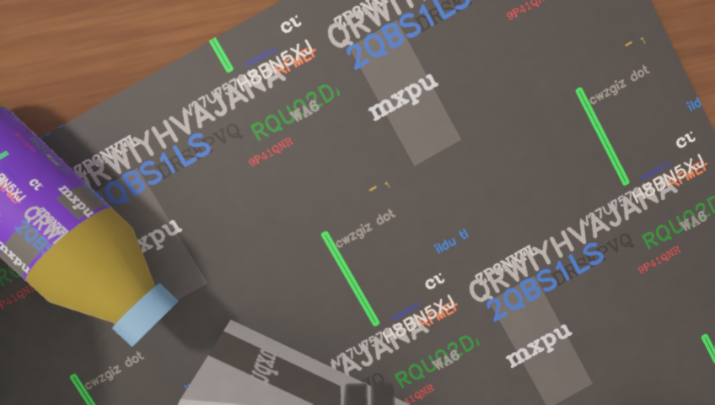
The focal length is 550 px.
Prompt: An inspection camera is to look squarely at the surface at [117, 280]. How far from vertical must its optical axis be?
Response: about 39 deg

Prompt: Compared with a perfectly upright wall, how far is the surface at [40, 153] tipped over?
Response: about 14 deg

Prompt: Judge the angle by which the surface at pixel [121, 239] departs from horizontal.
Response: about 71 deg

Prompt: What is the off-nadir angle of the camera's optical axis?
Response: about 6 deg

